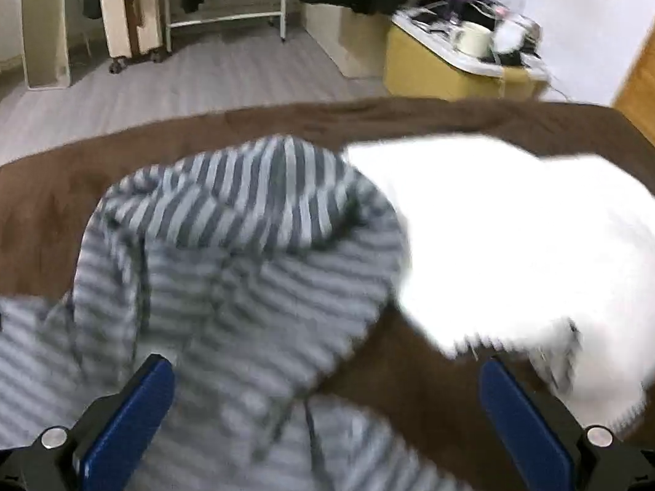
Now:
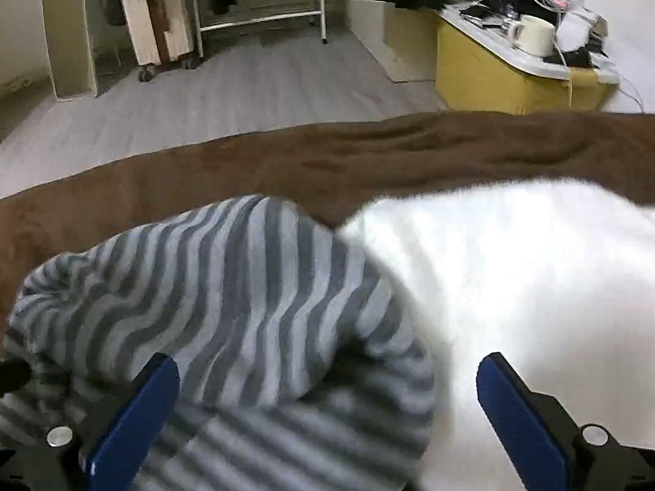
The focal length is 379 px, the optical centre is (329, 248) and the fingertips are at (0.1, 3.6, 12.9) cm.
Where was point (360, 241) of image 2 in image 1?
[349, 163]
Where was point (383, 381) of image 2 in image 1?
[369, 237]
